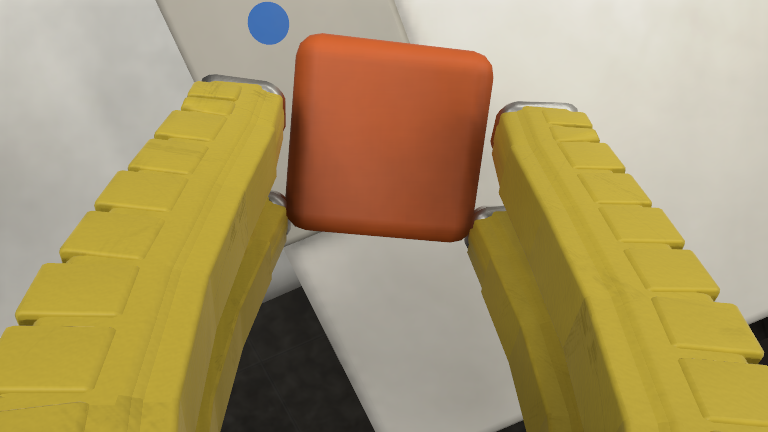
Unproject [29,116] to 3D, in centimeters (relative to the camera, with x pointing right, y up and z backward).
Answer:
(-27.8, 7.8, -46.4)

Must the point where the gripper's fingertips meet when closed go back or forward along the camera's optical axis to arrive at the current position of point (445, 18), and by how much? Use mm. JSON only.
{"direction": "forward", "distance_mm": 246}

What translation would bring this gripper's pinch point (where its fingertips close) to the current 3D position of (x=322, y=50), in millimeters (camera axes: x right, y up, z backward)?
(-15, 31, 6)

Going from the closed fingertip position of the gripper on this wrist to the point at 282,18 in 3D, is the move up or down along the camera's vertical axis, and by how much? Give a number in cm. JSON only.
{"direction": "up", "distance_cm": 11.6}

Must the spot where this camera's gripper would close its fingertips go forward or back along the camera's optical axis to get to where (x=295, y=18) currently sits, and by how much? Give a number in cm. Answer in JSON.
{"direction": "forward", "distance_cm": 22.8}

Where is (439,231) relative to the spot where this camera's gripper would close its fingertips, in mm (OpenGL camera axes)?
(14, -13, -6)

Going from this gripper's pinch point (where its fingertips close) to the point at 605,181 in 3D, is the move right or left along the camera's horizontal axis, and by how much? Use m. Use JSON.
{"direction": "right", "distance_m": 0.042}

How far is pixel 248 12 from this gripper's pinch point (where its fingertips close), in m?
0.268

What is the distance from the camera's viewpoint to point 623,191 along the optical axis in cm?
11.0

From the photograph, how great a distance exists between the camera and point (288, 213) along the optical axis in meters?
0.151

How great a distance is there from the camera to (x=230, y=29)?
1.224ft

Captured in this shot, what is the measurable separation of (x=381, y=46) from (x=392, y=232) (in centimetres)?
4.6

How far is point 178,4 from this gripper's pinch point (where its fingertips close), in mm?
283

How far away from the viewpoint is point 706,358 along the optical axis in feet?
0.262

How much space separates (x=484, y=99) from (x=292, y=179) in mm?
52

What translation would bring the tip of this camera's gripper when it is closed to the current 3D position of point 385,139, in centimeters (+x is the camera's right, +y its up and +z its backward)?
(0.0, 1.0, 0.0)

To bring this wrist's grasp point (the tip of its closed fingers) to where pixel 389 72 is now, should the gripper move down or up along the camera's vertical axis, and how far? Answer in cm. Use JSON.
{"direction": "up", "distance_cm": 2.6}

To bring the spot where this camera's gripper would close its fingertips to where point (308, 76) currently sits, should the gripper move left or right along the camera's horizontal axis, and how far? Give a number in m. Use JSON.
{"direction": "left", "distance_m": 0.018}

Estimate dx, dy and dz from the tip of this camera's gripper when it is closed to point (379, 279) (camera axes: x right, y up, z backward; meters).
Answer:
(-0.003, -0.055, -0.288)

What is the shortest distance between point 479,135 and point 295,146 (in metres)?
0.046
